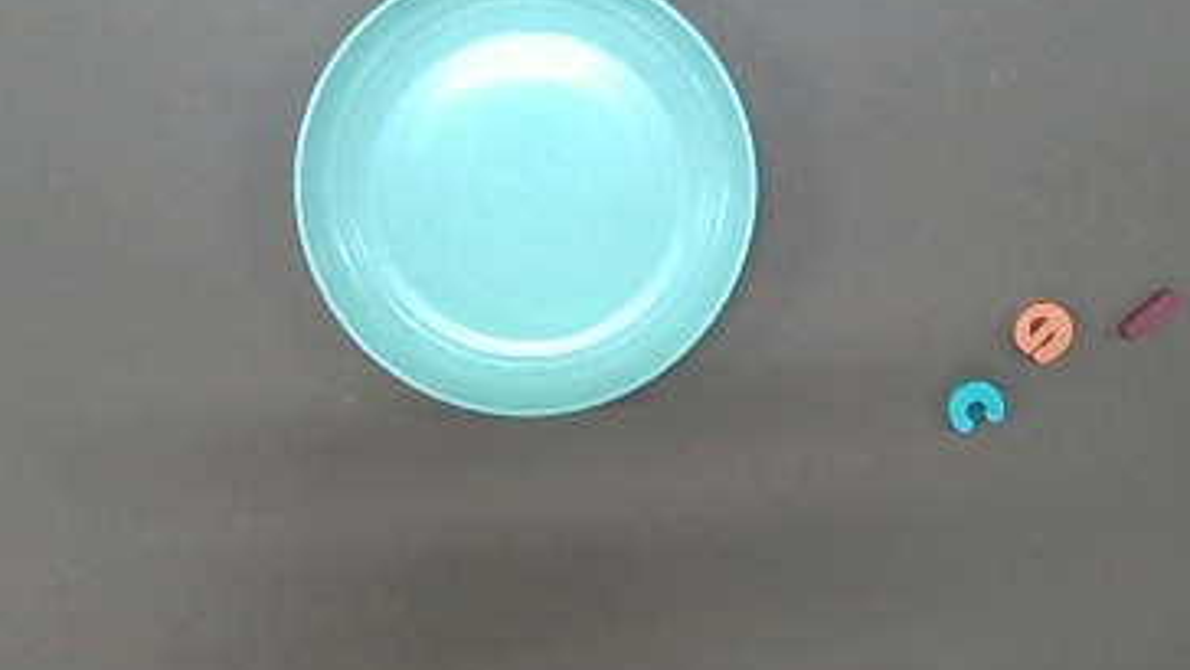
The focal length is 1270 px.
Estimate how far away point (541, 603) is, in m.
0.590
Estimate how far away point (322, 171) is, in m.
0.548
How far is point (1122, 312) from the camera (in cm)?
56.5
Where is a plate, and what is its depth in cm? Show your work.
Position in the image: (524, 158)
Endpoints: (362, 22), (688, 348)
Apparent size = √((688 - 362)² + (348 - 22)²) = 461 px
Physical size ≈ 19.7 cm
Distance from the camera = focal length × physical size / apparent size = 1270 × 19.7 / 461 = 54.3 cm
